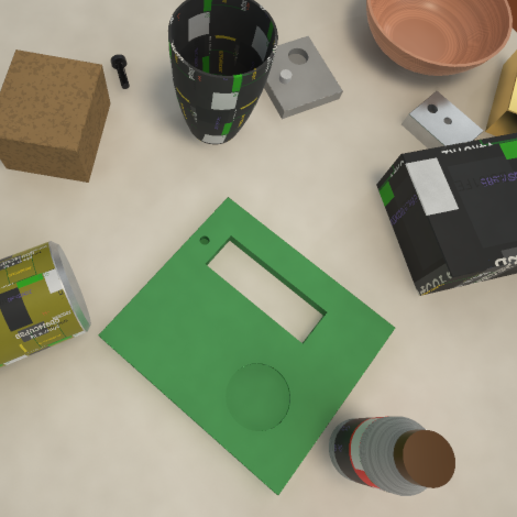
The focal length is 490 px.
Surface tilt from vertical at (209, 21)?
3 deg
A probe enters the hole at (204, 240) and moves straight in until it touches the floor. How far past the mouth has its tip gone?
0.3 inches
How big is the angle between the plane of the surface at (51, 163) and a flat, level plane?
90 deg
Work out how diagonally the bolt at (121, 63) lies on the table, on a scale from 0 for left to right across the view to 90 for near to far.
72 deg
